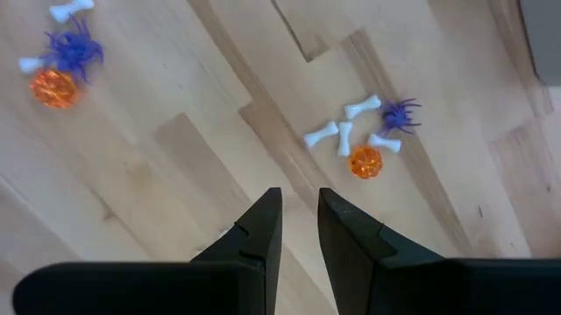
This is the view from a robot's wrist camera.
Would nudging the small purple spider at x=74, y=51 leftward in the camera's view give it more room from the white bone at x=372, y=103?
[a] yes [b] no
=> [a]
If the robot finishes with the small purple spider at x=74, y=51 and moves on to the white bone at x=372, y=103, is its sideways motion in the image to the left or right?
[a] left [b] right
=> [b]
